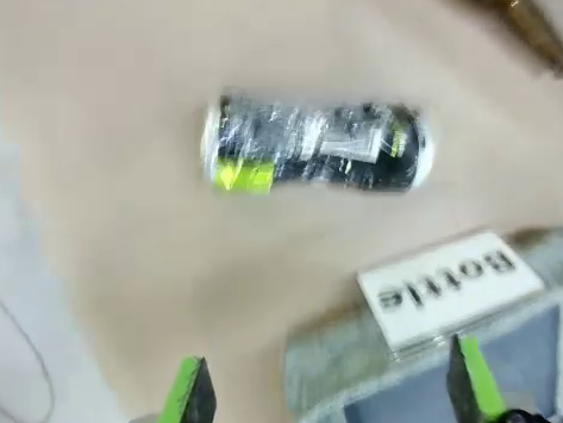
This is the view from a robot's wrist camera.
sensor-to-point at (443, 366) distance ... 30 cm
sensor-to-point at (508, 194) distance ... 27 cm
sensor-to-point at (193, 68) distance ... 24 cm
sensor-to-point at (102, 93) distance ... 23 cm
